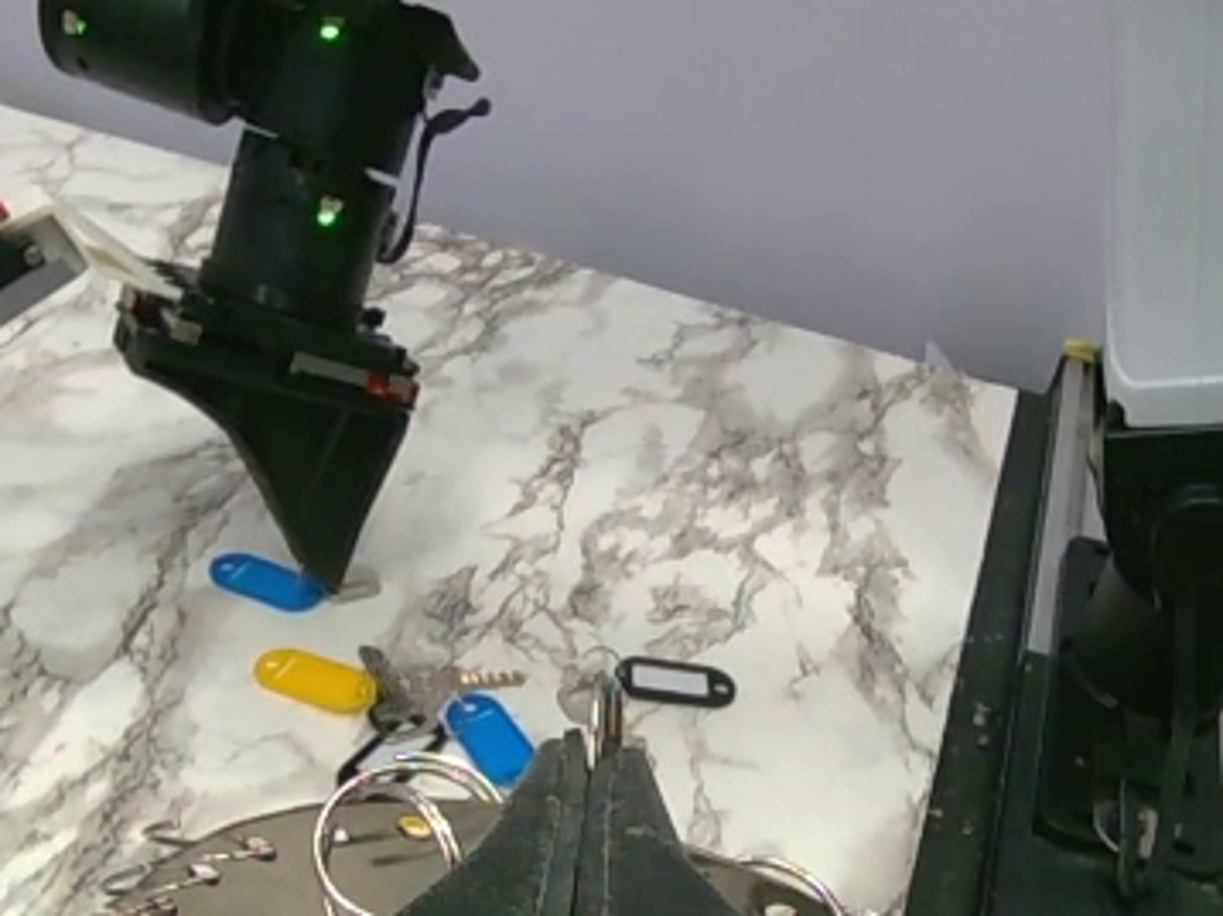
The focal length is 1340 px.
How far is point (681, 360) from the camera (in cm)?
73.3
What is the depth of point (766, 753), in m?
0.511
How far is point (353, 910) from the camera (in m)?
0.422
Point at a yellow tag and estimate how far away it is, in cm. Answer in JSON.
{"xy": [305, 678], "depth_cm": 50.0}
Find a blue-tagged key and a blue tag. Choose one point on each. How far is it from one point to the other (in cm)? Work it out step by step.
Blue-tagged key: at (493, 739), depth ≈ 48.9 cm
Blue tag: at (244, 575), depth ≈ 53.9 cm
Offset across the image ≈ 12.3 cm
Depth offset = 53.9 - 48.9 = 5.0 cm
Straight-line distance = √(offset across the image² + depth offset²) = √(12.3² + 5.0²) = 13.3 cm
